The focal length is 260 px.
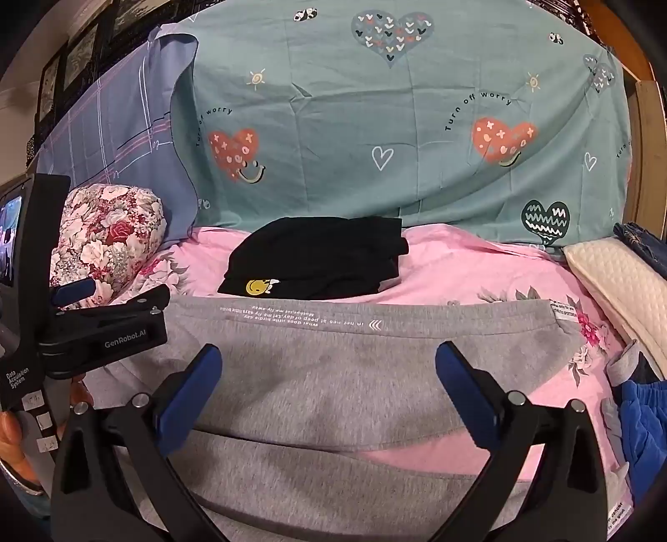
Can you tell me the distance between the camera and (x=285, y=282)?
380 millimetres

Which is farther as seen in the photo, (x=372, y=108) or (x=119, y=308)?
(x=372, y=108)

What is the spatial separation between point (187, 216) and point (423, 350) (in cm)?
56.9

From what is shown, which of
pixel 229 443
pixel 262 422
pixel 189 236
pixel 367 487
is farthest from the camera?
pixel 189 236

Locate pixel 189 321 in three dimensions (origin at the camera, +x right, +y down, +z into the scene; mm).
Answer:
(-205, 72, 329)

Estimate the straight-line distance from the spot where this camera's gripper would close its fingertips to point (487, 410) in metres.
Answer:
0.084

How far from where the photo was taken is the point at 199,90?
432mm

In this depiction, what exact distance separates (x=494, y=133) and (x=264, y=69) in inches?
19.19

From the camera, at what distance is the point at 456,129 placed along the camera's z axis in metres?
0.400

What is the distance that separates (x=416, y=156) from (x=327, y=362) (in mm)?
407

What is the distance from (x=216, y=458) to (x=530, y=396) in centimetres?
32.9

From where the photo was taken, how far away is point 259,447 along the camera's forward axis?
173mm

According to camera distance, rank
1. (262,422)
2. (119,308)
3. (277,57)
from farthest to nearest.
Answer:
(277,57) → (262,422) → (119,308)

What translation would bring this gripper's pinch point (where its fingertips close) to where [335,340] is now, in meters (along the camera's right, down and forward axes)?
(0.006, 0.047, 0.178)

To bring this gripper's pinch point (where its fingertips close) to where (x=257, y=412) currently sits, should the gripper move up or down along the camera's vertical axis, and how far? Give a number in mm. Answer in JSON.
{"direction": "down", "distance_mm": 97}

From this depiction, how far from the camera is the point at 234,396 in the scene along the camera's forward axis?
22.5cm

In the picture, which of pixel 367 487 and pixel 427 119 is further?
pixel 427 119

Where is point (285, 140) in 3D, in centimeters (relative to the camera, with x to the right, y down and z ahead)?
(-9.4, -27.6, 48.0)

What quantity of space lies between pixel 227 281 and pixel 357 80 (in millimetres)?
449

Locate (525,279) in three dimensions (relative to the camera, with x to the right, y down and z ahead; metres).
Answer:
(0.355, 0.013, 0.368)

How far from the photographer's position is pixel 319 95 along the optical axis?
41.9 cm

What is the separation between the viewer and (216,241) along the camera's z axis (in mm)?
528

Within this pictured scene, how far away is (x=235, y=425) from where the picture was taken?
19.8 cm

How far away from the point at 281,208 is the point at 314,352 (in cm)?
38.8

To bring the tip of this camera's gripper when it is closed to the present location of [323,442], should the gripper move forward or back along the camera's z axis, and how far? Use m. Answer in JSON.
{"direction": "forward", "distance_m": 0.062}

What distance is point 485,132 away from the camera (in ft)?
1.257

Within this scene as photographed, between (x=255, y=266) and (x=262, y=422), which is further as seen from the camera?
(x=255, y=266)
